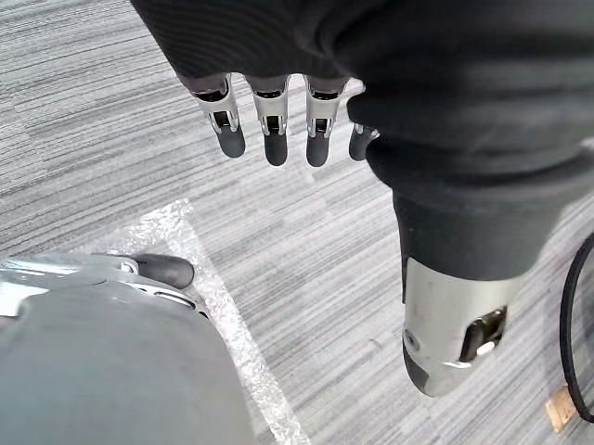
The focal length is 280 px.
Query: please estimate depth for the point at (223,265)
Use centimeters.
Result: roughly 55.3 cm
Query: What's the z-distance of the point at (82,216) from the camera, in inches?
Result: roughly 19.1 in
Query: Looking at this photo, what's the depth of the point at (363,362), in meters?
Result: roughly 0.630 m
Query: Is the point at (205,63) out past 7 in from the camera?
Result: no
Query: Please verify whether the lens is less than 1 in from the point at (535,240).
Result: no
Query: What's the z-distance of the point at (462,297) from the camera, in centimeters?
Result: roughly 6.9 cm
